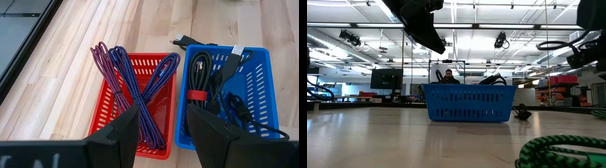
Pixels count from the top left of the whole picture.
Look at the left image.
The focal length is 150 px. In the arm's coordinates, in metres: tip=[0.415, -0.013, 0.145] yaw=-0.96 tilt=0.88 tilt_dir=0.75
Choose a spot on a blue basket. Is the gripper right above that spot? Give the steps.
Blue basket: at (261, 100)
Where the gripper would land: (171, 137)
Error right in the picture ≈ 0.124 m
Error up in the picture ≈ 0.045 m
Picture right, in the arm's axes = (cos(yaw), sin(yaw)) = (cos(-0.96), sin(-0.96)) = (0.574, -0.819)
Picture up, in the arm's axes = (-sin(yaw), cos(yaw)) = (0.819, 0.574)
Move = error right × picture right + error up × picture up = 0.124 × (0.574, -0.819) + 0.045 × (0.819, 0.574) = (0.108, -0.076) m
New position = tip + move = (0.415, -0.013) + (0.108, -0.076) = (0.523, -0.089) m
Distance to move = √(0.108² + (-0.076)²) = 0.132 m
Lined up (within 0.02 m)? 0.132 ≥ 0.02, so no
